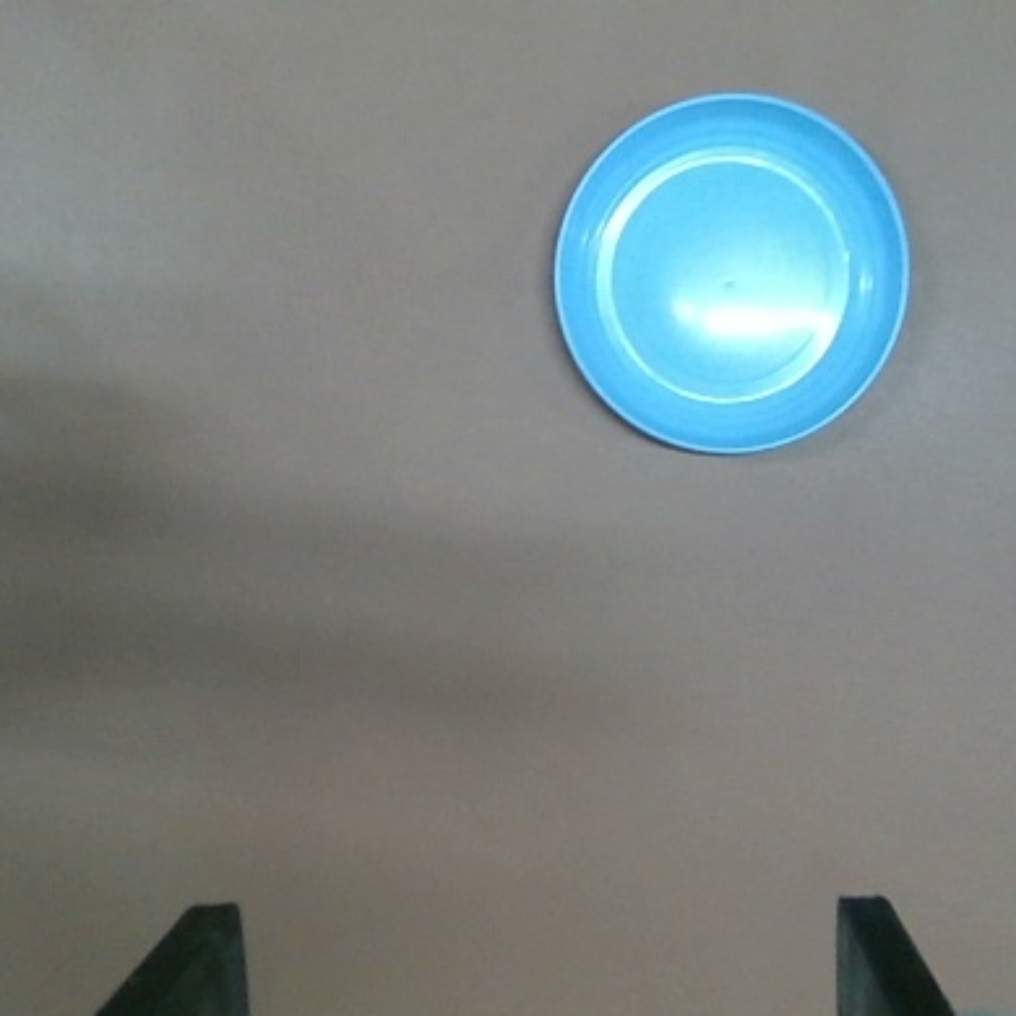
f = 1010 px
The true width of the blue plate at (735, 261) is 7.7 in.
The z-distance from the camera to the blue plate at (735, 261) is 22.8 in.
